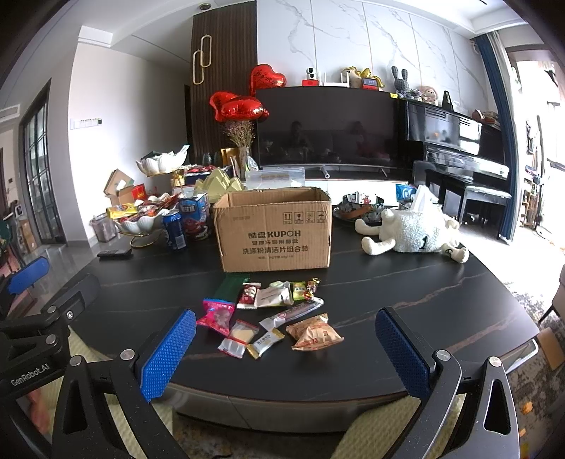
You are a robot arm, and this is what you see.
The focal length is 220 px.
The direct distance between the surface at (x=288, y=148) and the surface at (x=345, y=123) works out to 54.2 centimeters.
The direct distance between the surface at (x=138, y=299) and the surface at (x=364, y=234) works out to 61.9 centimeters.
The direct distance between the surface at (x=245, y=361) and the surface at (x=323, y=80) works out to 201.9 centimeters.
The z-distance from the camera to the surface at (x=364, y=234) is 61.8 centimeters.
From the lens, the surface at (x=245, y=361) is about 27.3 centimeters away.
